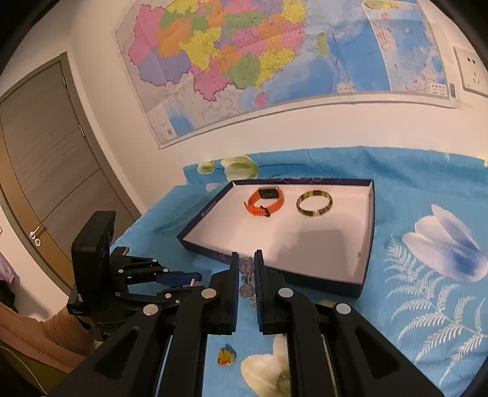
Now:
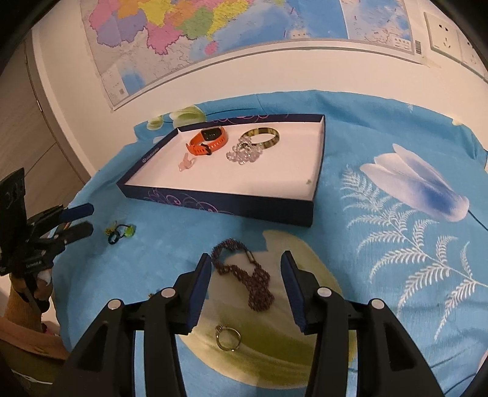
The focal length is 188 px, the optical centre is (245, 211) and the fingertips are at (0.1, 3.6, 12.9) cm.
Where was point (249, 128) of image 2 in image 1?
[304, 190]
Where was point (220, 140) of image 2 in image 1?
[278, 202]
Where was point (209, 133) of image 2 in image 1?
[266, 192]
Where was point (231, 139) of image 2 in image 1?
[287, 201]
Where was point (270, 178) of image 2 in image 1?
[326, 248]
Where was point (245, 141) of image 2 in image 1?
[302, 207]
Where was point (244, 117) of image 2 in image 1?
[299, 179]
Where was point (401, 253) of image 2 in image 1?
[425, 318]
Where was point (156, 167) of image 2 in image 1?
[214, 222]
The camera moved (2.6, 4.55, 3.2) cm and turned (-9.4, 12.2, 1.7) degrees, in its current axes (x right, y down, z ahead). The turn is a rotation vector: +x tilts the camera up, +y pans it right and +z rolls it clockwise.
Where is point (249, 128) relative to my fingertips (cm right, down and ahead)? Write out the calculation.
Match in image 1: (304, 190)
Lens distortion: too large to triangulate
Depth ≈ 29.5 cm
Right of the camera ≈ 0.8 cm
Down from the camera ≈ -14.0 cm
From the fingertips = (right, down, depth) − fingertips = (0.8, -14.0, 29.5) − (0.1, 3.6, 12.9) = (0.7, -17.6, 16.6) cm
Would closing now pinch that exact spot? no
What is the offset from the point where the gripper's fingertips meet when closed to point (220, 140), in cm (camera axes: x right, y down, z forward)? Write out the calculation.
Match in image 1: (278, 202)
Lens distortion: too large to triangulate
Depth ≈ 28.0 cm
Right of the camera ≈ -3.9 cm
Down from the camera ≈ -11.2 cm
From the fingertips = (right, down, depth) − fingertips = (-3.9, -11.2, 28.0) − (0.1, 3.6, 12.9) = (-4.0, -14.8, 15.1) cm
Would closing now pinch that exact spot? no
